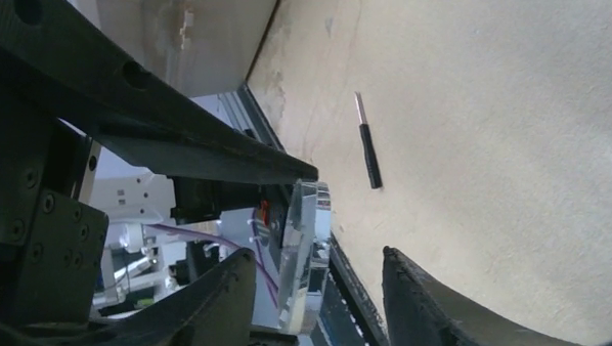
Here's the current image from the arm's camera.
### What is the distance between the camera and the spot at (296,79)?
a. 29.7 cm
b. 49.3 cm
b. 49.3 cm

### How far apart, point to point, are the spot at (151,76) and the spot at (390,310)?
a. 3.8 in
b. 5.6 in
a. 3.8 in

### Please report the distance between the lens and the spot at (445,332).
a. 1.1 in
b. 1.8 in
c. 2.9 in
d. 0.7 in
c. 2.9 in

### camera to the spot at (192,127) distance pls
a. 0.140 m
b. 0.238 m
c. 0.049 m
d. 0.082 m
a. 0.140 m

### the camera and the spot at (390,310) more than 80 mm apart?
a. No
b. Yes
b. Yes

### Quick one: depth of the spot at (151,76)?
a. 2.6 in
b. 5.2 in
b. 5.2 in

